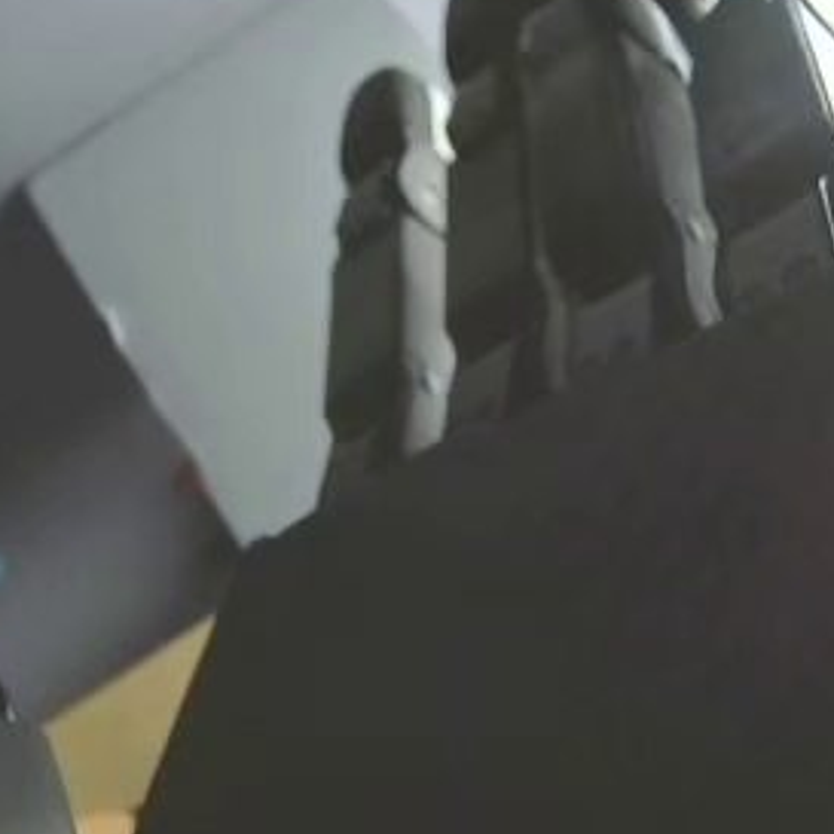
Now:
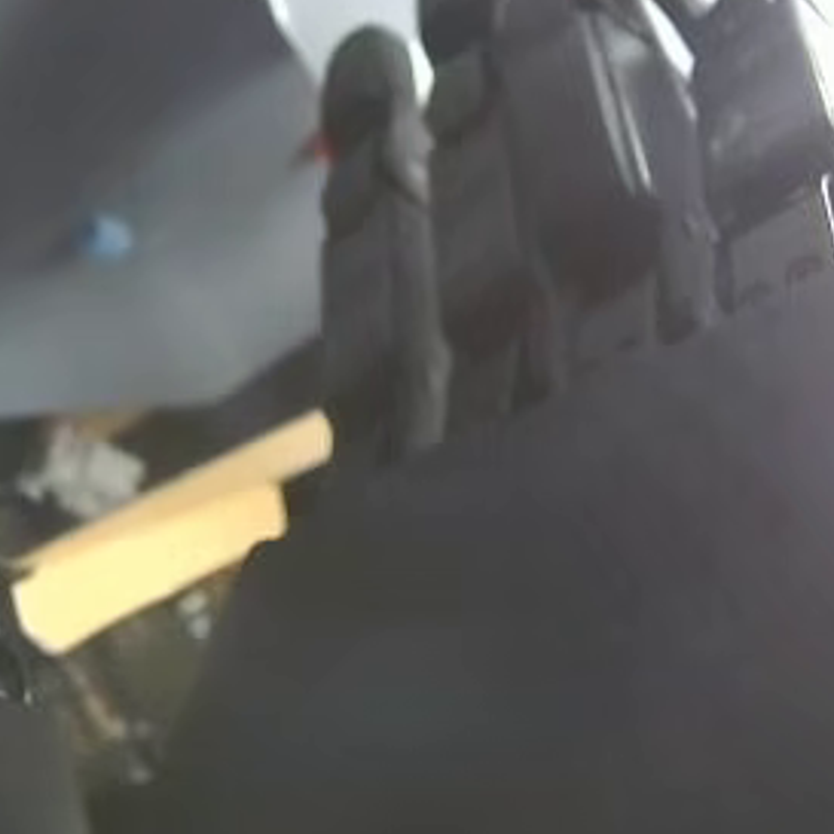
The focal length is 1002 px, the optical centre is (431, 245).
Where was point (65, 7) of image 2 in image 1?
out of view
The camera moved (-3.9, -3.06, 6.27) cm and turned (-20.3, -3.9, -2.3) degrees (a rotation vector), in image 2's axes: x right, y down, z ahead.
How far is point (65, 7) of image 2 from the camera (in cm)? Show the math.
Same point in image 1: out of view, so can't triangulate
Depth by eye ≈ 32.5 cm
